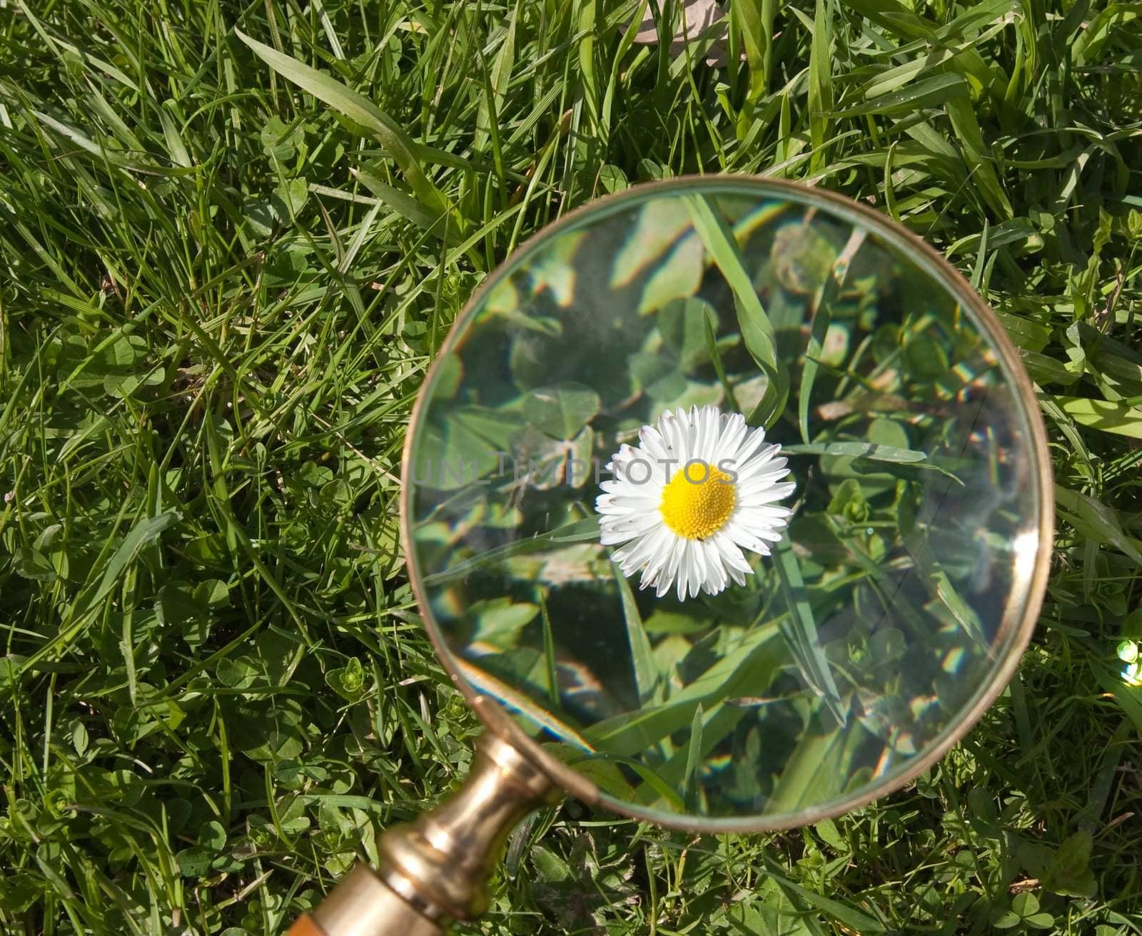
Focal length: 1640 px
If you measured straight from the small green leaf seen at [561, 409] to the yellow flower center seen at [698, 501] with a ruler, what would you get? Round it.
2 centimeters
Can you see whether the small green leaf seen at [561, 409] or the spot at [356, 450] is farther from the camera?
the spot at [356, 450]
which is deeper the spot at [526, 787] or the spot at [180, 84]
the spot at [180, 84]
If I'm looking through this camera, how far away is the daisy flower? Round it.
20 centimeters
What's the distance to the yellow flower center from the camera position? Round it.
20 centimeters
